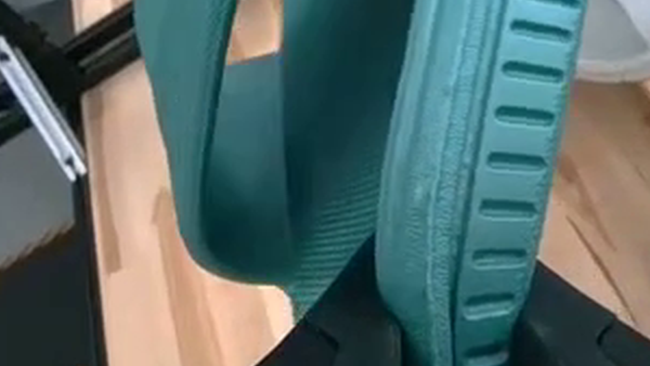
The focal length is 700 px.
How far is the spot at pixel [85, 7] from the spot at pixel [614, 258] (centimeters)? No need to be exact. 67 cm
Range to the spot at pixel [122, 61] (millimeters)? 760 mm
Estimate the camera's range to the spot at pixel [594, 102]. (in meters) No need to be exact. 0.49 m
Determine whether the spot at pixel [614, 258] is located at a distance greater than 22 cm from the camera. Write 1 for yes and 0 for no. 1
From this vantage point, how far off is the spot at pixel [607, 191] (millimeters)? 459 mm
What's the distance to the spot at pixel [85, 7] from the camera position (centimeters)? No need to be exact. 84 cm
